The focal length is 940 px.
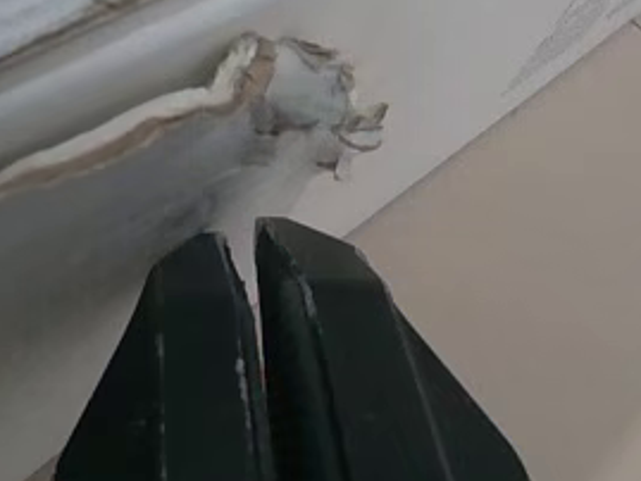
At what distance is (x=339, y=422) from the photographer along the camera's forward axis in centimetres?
7.0

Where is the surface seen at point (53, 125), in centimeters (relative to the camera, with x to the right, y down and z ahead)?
(-2.0, -0.8, 6.6)

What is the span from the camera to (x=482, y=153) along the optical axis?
19.1 cm

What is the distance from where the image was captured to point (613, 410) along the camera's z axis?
6.64 inches

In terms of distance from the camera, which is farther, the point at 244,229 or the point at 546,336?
the point at 546,336

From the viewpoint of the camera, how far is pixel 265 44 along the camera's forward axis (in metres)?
0.08

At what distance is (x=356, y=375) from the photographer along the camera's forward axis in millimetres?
74

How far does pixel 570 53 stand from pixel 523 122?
0.054 ft

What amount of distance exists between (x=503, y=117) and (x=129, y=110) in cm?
13.8

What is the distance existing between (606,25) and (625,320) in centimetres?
6.4

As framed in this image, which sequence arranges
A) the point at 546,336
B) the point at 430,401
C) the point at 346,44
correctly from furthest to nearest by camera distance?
the point at 546,336 > the point at 346,44 > the point at 430,401

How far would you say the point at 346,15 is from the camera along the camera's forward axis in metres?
0.09

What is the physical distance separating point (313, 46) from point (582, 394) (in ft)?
0.33

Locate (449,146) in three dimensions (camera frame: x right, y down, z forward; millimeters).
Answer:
(22, -17, 171)

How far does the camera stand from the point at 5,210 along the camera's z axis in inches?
2.57

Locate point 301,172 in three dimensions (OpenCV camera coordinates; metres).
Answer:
(-0.003, -0.008, 0.112)

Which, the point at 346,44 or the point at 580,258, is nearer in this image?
the point at 346,44

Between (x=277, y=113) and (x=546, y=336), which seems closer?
(x=277, y=113)

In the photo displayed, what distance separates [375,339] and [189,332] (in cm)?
1.5

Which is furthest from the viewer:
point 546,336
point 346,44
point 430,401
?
point 546,336

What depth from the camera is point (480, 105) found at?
16.7 centimetres

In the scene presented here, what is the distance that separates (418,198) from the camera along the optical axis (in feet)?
0.58
